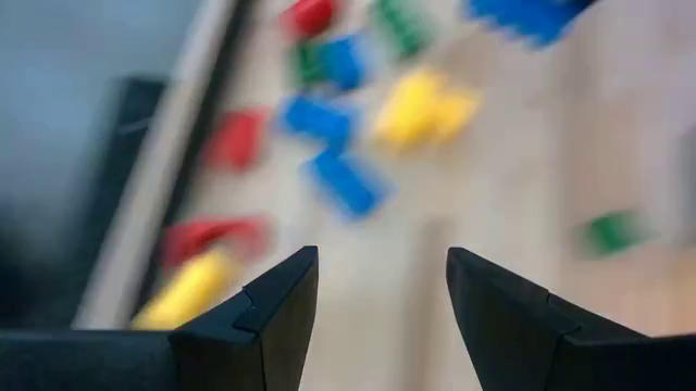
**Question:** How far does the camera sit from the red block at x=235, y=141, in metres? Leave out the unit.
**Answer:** 0.300

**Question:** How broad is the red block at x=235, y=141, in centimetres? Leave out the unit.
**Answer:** 4.0

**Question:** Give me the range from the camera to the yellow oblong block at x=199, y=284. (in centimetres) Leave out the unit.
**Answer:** 25.6

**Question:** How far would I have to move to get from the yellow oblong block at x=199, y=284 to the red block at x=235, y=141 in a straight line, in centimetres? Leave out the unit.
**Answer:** 12.0

